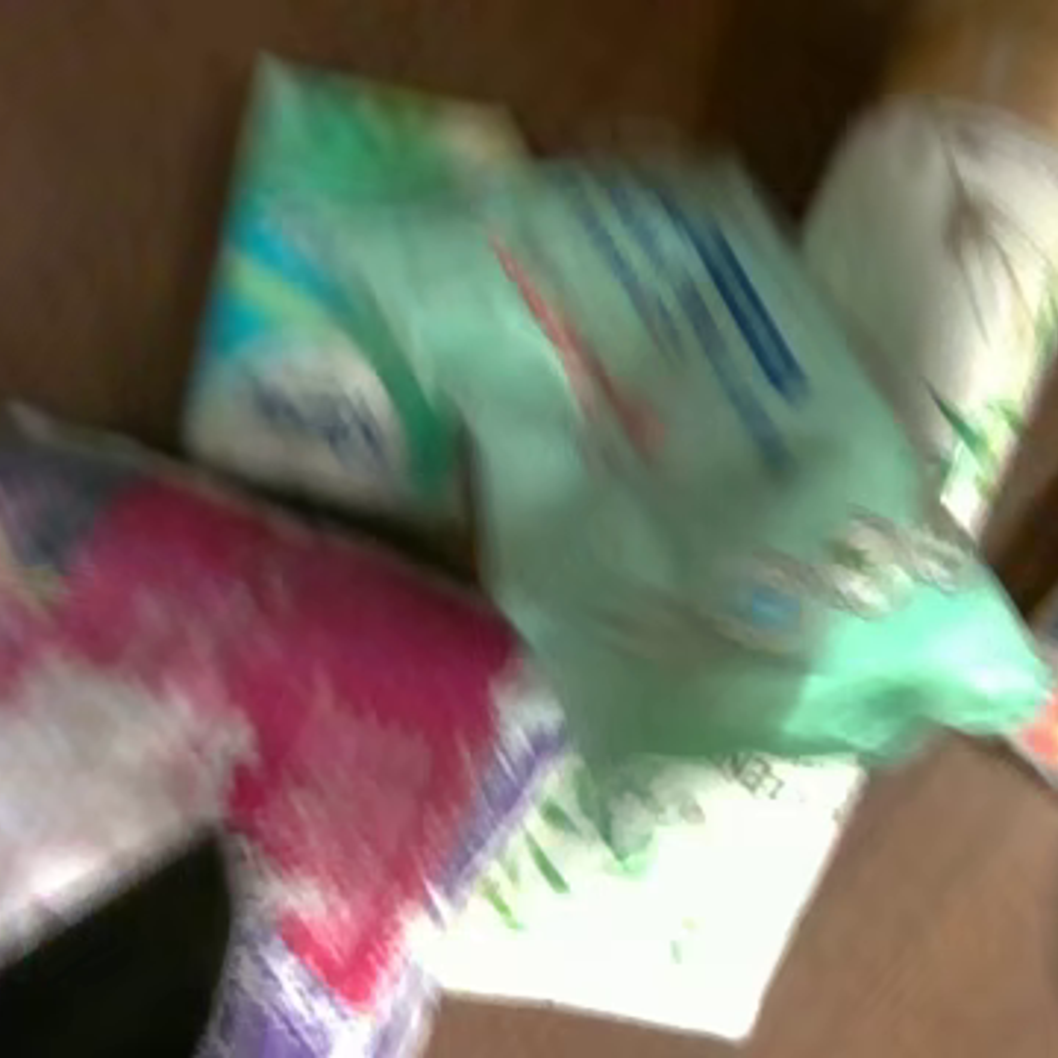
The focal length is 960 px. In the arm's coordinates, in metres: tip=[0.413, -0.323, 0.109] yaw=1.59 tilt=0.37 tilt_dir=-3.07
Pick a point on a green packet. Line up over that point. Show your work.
Green packet: pixel (753, 601)
Going straight down, the gripper lands at: (656, 753)
Offset right in the picture: about 0.013 m
Offset up in the picture: about 0.022 m
Picture right, in the arm's axes = (cos(yaw), sin(yaw)) = (cos(1.59), sin(1.59)) = (-0.019, 1.000)
Picture up, in the arm's axes = (-sin(yaw), cos(yaw)) = (-1.000, -0.019)
Move = offset right * picture right + offset up * picture up = 0.013 * (-0.019, 1.000) + 0.022 * (-1.000, -0.019) = (-0.022, 0.013) m
New position = tip + move = (0.413, -0.323) + (-0.022, 0.013) = (0.391, -0.310) m
Distance to move = sqrt((-0.022)^2 + 0.013^2) = 0.026 m
Lined up before moving (within 0.02 m)? 0.026 >= 0.02, so no
